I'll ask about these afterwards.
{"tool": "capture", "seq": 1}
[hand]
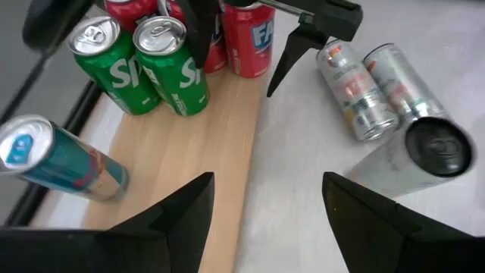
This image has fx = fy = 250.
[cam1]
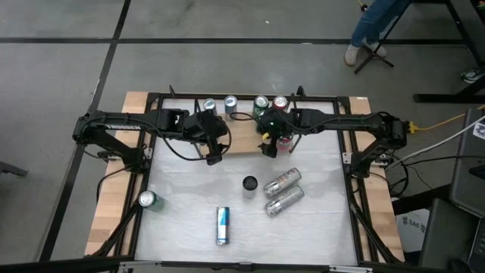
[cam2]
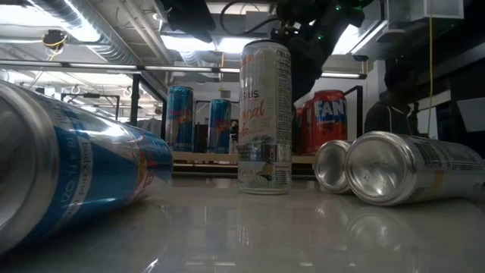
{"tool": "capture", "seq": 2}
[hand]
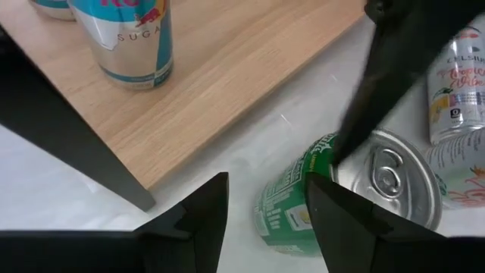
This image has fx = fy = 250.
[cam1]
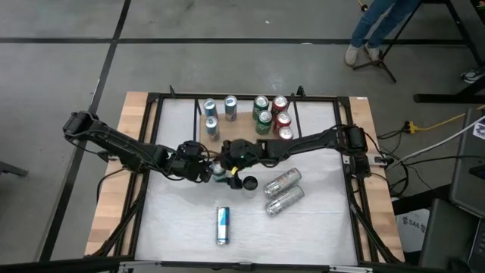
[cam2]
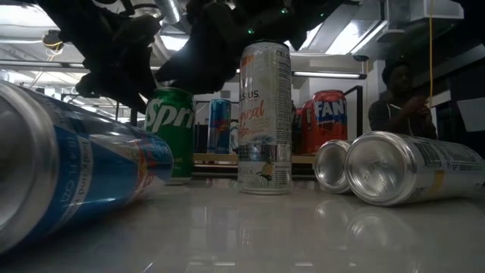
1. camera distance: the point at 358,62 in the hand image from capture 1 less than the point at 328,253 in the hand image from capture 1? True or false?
False
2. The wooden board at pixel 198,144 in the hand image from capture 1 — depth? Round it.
Around 33 cm.
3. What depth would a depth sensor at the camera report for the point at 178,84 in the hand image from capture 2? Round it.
It's about 19 cm away.
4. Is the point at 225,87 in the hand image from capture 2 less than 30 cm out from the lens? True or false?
True
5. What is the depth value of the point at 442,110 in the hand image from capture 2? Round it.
About 26 cm from the camera.
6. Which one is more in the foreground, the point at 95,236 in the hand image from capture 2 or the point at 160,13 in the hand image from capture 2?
Pretty sure it's the point at 95,236 in the hand image from capture 2.
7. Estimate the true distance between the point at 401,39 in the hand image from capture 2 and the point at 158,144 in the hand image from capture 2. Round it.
It comes to 14 cm.
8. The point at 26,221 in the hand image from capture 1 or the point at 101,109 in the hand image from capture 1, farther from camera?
The point at 101,109 in the hand image from capture 1.
